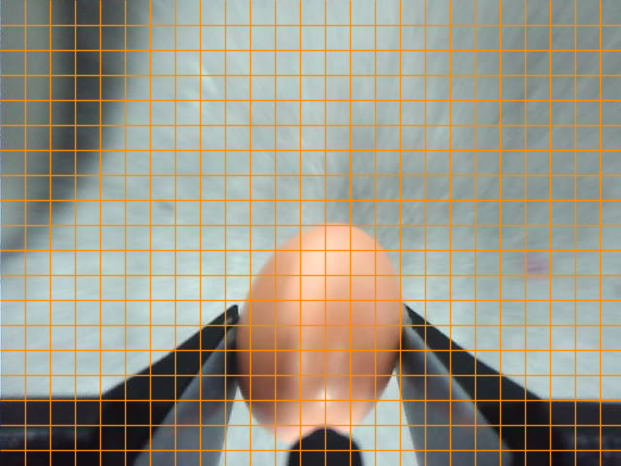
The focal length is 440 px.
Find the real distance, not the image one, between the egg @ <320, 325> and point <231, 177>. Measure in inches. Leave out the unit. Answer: 4.5
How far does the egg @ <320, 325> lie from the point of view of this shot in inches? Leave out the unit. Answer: 3.8
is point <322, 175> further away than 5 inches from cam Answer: Yes.
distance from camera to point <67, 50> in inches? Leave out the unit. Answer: 7.8
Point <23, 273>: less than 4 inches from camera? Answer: No.
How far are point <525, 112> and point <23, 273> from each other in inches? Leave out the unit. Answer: 9.2
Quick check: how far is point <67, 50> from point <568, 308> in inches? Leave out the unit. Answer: 9.7
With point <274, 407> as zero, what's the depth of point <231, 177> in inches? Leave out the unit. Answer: 3.8
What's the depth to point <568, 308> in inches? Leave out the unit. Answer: 7.3
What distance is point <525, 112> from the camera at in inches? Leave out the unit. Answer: 7.2
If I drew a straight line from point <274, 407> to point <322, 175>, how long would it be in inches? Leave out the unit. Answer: 4.5
